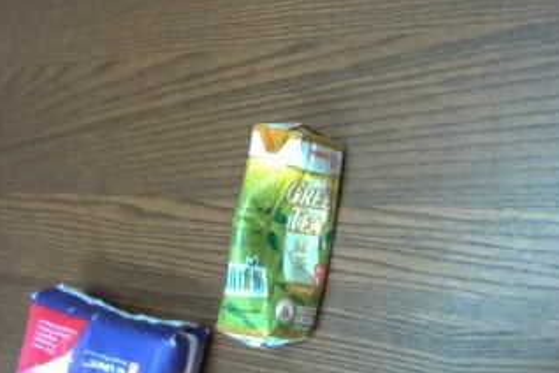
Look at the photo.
Input: The green packet — depth? In cm, please. Reply in plain English.
Output: Its depth is about 36 cm.
Input: What is the maximum extent of the green packet? In cm, please. Reply in plain English.
Output: Around 13 cm, longest side.
